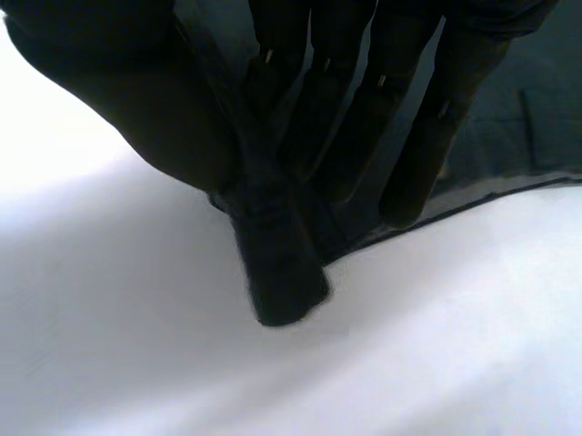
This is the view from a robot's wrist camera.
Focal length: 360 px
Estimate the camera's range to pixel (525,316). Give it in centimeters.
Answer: I'd say 34.2 cm.
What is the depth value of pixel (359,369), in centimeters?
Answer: Maybe 31.2 cm.
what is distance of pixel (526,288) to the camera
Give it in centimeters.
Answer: 34.4 cm or so.
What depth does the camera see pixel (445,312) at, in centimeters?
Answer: The camera is 33.3 cm from pixel (445,312).
